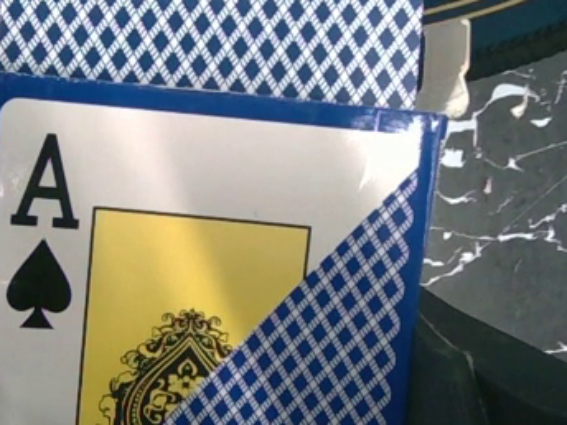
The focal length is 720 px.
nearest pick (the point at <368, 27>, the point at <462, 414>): the point at <462, 414>
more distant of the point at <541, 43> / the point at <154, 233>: the point at <541, 43>
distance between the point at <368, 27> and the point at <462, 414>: 5.8 cm
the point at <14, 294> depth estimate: 9.7 cm
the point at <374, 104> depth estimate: 10.4 cm
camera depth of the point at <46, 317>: 10.0 cm
